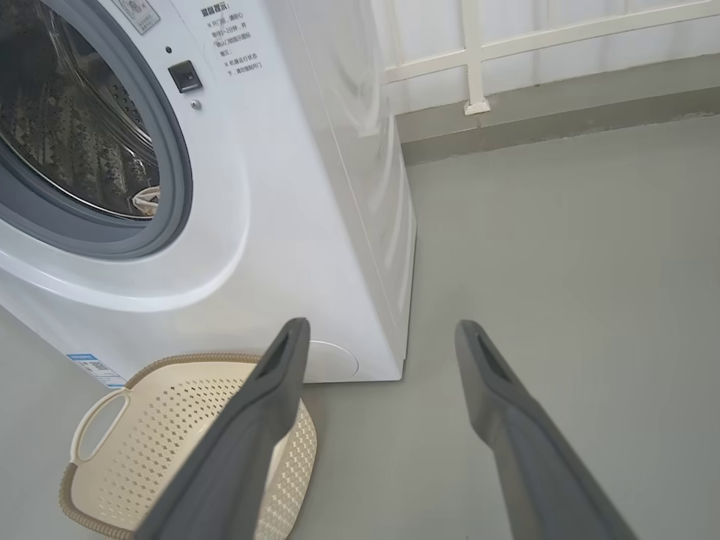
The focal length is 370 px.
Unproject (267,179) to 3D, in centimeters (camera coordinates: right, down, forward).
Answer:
(-8.3, -8.2, 33.2)

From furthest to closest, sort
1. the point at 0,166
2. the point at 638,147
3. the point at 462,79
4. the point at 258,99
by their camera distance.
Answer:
1. the point at 462,79
2. the point at 638,147
3. the point at 0,166
4. the point at 258,99

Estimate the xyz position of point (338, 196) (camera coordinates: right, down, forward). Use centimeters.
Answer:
(-2.0, -6.9, 34.4)

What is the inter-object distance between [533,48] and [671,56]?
0.406 metres

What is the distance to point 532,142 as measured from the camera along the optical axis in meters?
0.986

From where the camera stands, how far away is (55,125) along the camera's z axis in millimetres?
550

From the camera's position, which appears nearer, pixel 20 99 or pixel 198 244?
pixel 198 244

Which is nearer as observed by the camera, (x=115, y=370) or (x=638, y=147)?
(x=115, y=370)

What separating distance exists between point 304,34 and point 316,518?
501mm

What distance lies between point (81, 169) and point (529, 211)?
81.4cm

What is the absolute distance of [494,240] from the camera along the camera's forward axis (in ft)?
2.360

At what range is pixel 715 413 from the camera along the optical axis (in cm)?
37.2

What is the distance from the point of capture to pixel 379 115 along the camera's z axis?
535mm

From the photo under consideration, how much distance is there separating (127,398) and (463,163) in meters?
0.921

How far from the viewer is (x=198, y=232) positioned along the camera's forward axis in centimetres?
41.3

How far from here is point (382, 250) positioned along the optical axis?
1.560ft

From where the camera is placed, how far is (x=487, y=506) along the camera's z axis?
14.94 inches

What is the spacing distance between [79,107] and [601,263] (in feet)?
2.942

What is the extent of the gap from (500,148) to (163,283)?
2.994 ft

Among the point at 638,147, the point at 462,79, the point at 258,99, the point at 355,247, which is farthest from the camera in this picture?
the point at 462,79

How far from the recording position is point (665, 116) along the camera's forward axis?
881 millimetres

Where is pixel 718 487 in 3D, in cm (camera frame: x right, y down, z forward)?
(34.7, 21.1, 32.5)

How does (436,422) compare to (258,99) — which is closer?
(258,99)
